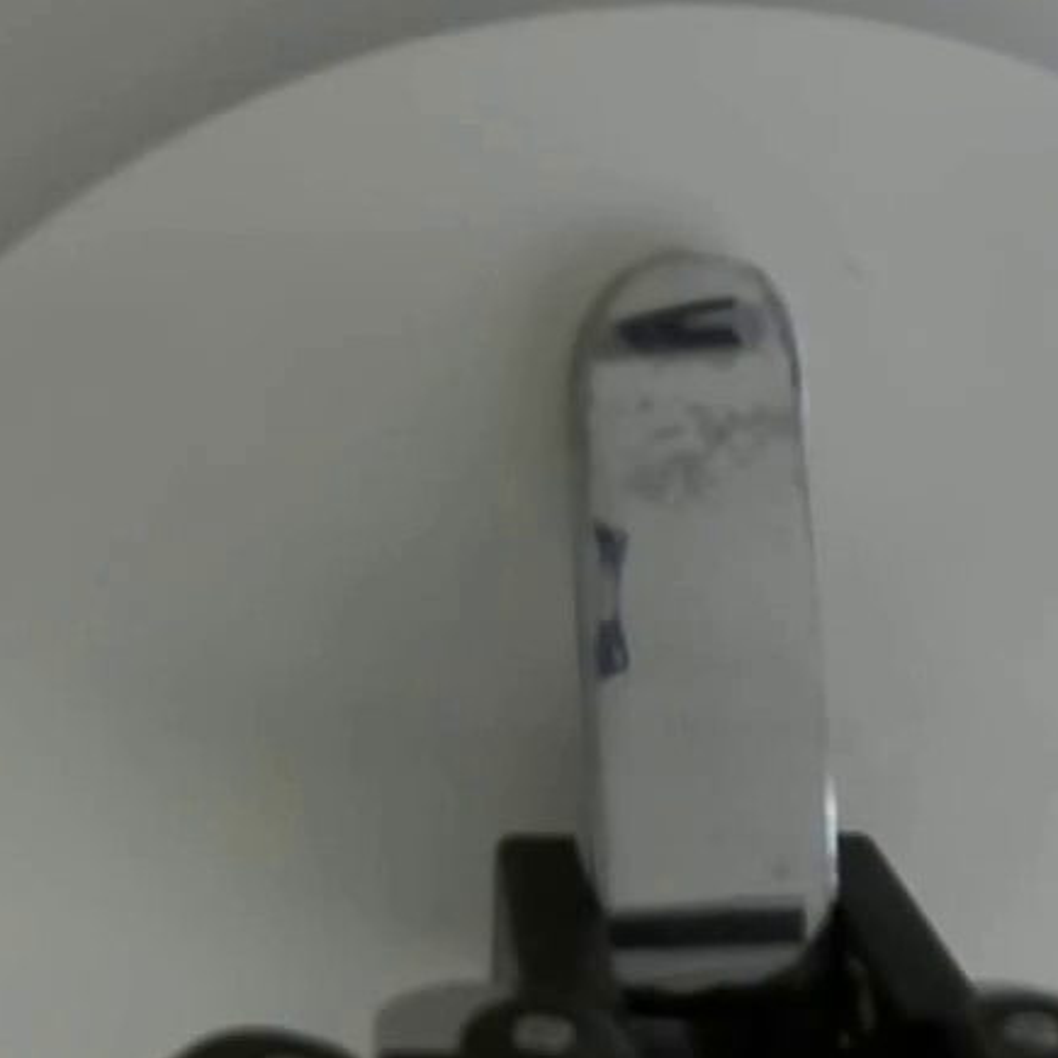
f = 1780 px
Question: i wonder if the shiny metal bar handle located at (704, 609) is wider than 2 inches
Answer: No

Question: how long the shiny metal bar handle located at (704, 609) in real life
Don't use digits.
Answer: Three inches

